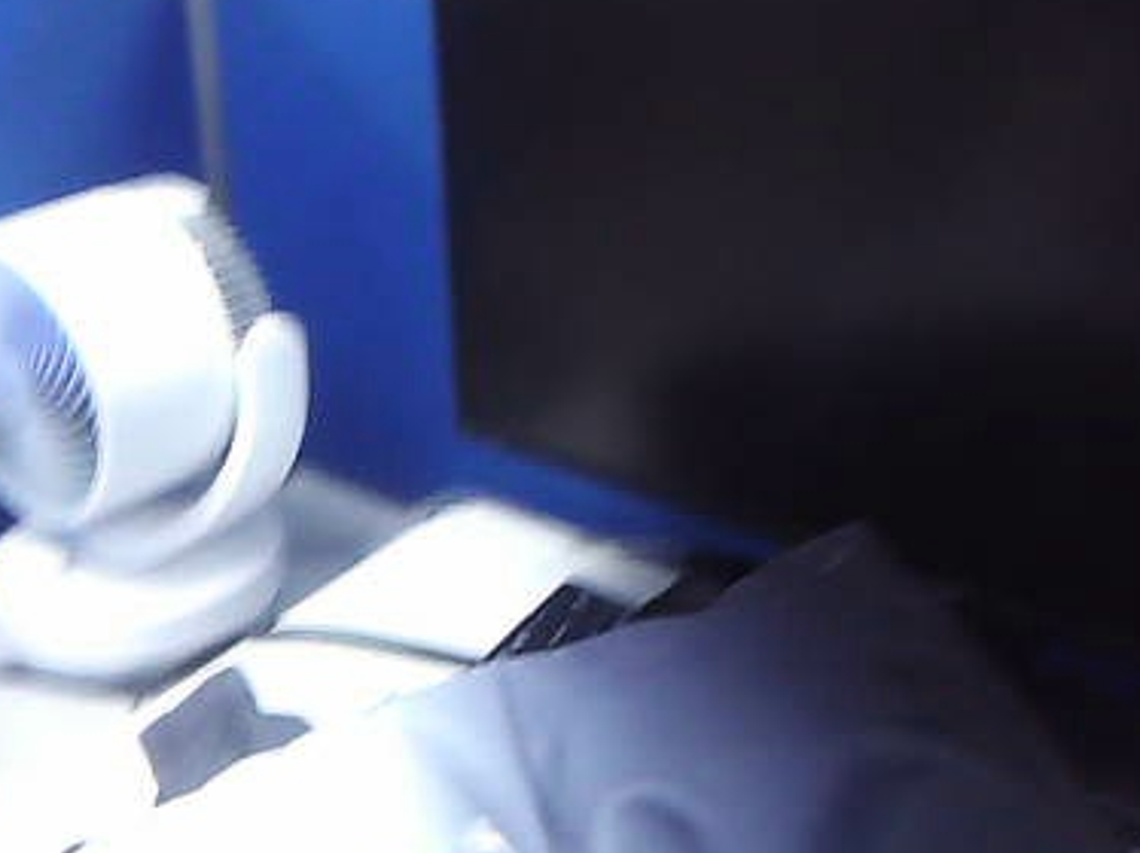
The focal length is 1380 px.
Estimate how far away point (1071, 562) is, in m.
0.638
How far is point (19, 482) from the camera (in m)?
0.928
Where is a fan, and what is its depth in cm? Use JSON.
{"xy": [117, 373], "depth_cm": 83.7}
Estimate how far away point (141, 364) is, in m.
0.847
